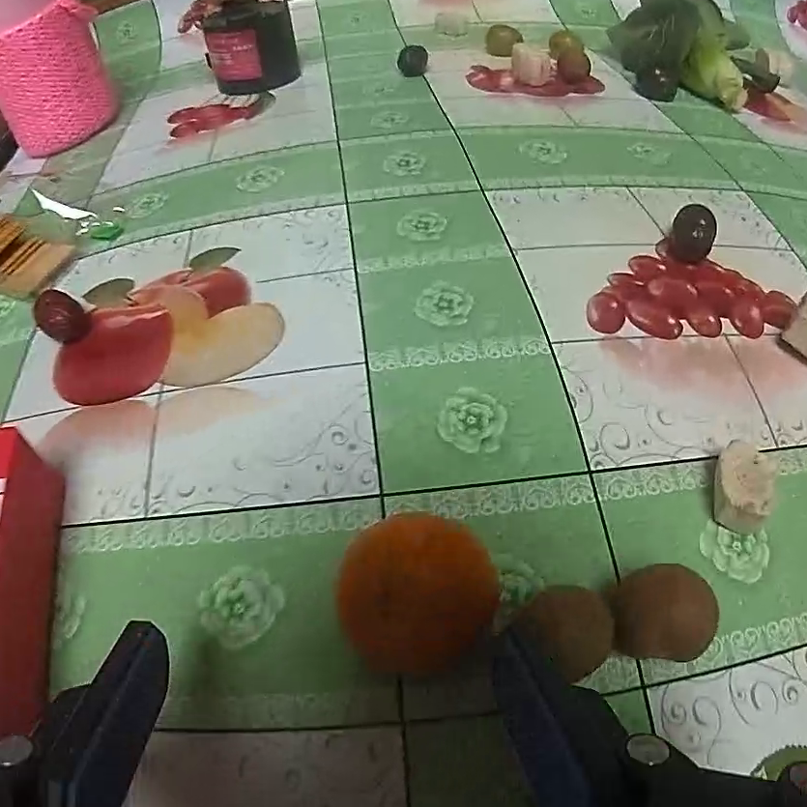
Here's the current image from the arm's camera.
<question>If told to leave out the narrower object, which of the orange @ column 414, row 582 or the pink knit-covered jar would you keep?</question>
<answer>The pink knit-covered jar.</answer>
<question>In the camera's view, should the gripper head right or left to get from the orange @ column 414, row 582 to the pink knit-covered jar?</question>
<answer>Left.</answer>
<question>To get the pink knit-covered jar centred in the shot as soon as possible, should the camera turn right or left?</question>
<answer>Left.</answer>
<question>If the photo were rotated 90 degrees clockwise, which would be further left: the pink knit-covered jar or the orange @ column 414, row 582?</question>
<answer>The orange.</answer>
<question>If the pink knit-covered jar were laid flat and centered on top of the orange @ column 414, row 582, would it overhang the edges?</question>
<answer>Yes.</answer>
